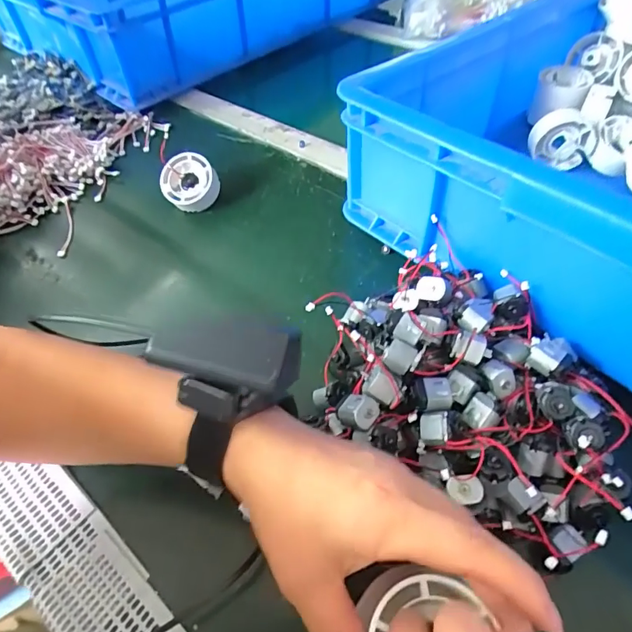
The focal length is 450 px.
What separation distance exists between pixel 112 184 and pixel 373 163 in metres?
0.315

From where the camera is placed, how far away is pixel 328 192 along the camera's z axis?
18.25 inches

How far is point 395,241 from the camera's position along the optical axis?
0.384 meters

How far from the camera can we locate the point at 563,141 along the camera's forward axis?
43.4cm

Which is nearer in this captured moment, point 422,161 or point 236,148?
point 422,161

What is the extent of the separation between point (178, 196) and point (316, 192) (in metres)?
0.142

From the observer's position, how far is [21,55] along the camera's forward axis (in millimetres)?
690

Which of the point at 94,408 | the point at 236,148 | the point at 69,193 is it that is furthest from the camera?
the point at 236,148

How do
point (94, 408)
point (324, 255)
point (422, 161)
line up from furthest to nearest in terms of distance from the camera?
point (324, 255)
point (422, 161)
point (94, 408)

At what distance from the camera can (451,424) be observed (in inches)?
10.12

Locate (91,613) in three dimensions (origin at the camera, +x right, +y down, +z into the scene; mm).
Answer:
(-130, 171, 262)

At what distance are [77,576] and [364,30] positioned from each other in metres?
0.823

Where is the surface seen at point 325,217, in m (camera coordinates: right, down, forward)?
(0.009, -0.098, 0.445)

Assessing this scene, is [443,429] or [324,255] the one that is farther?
[324,255]

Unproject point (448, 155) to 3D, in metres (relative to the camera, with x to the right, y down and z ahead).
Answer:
(0.086, -0.105, 0.294)

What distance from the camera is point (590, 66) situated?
48.5cm

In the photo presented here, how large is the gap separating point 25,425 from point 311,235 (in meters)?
0.278

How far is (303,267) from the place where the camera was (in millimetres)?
414

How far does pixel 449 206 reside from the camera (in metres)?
0.332

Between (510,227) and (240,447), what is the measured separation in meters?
0.221

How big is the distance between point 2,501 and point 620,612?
37.9 centimetres

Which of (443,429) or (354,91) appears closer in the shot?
(443,429)

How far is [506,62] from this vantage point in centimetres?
44.5
